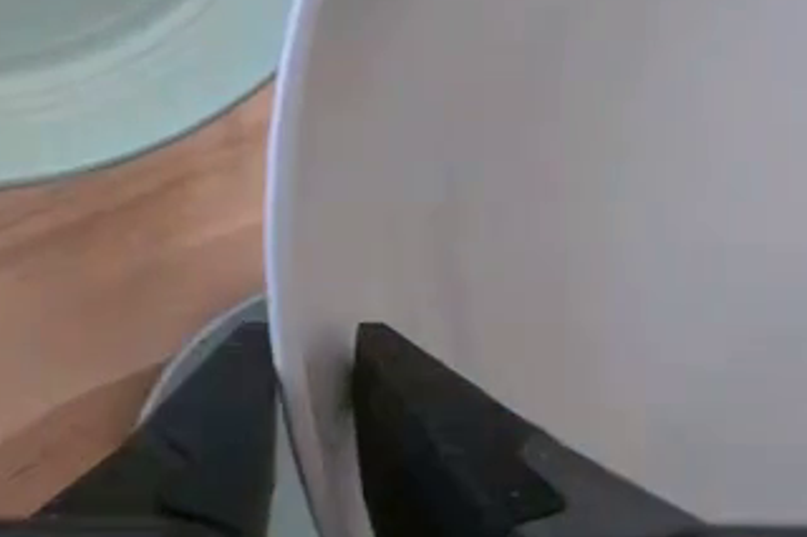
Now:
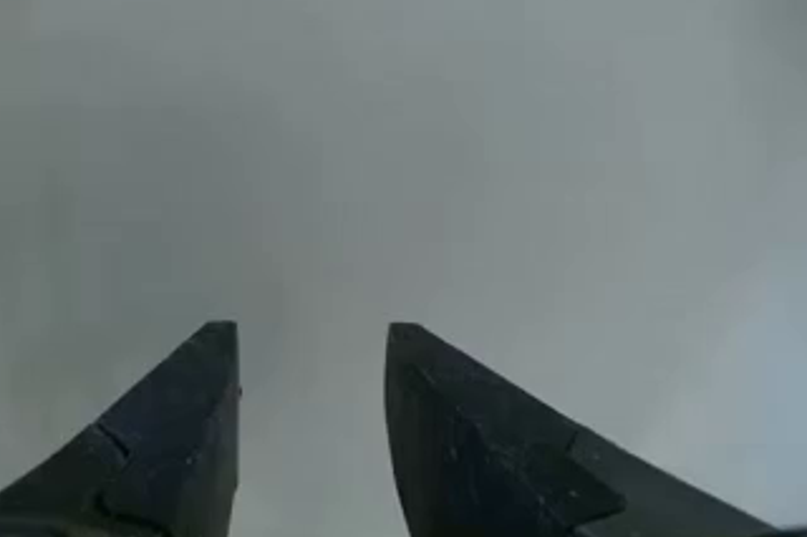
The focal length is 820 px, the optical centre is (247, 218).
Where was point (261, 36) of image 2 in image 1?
out of view
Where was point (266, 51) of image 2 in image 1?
out of view
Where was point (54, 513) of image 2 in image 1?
on the gripper
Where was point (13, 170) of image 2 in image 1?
out of view
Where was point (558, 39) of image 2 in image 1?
out of view
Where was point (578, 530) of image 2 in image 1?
on the gripper
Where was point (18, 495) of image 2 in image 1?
on the gripper
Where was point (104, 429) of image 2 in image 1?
on the gripper
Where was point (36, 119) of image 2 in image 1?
out of view
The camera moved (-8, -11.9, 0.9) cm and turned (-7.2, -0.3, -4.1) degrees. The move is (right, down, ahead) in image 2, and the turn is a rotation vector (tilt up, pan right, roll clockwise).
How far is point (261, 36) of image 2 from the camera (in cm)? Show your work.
In image 1: out of view, so can't triangulate
Depth by eye ≈ 14.1 cm
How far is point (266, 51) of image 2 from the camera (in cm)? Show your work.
In image 1: out of view, so can't triangulate
Depth by eye ≈ 14.2 cm
